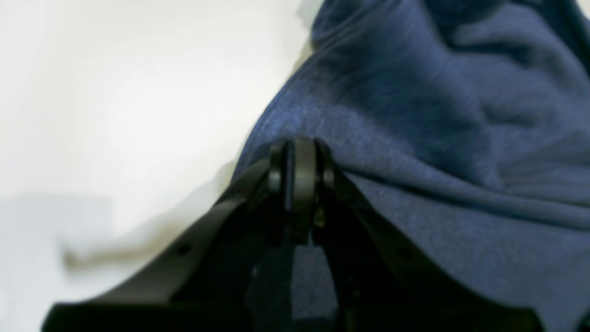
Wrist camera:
measured depth of the spot at pixel x=387, y=112: 14 cm
distance camera to the spot at pixel x=290, y=115: 13 cm
the spot at pixel x=356, y=198 or the spot at pixel x=307, y=108 in front: the spot at pixel x=356, y=198
the spot at pixel x=233, y=88 depth from viewpoint: 15 cm
the spot at pixel x=217, y=160 z-depth: 15 cm
